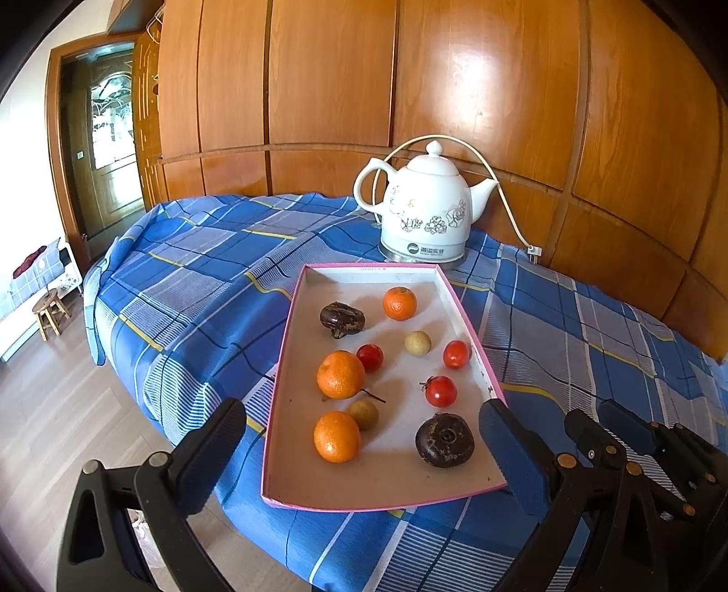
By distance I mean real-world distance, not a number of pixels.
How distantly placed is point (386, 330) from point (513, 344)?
148 millimetres

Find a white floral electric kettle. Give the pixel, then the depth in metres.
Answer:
(426,214), 0.378 metres

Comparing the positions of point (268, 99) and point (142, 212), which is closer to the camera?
point (268, 99)

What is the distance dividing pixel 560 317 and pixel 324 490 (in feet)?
1.316

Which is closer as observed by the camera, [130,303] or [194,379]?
[194,379]

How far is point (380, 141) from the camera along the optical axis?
53.9 cm

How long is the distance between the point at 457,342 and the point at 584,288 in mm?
396

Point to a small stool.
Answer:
[49,310]

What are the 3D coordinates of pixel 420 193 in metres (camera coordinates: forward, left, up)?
(0.373, -0.085, 0.181)

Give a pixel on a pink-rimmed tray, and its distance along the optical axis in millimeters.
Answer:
(296, 314), 310 millimeters

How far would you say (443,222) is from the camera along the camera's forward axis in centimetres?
38.1

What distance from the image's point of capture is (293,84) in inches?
20.40

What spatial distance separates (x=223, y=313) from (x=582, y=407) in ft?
1.446

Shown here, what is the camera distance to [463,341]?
0.288m

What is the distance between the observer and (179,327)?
0.303 meters

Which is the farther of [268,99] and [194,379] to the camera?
[268,99]

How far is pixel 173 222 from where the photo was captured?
0.592 metres

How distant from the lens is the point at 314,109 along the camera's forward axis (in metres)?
0.547

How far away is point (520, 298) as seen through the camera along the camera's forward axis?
37.3 centimetres

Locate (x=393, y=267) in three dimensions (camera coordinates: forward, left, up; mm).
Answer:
(378, -44, 68)
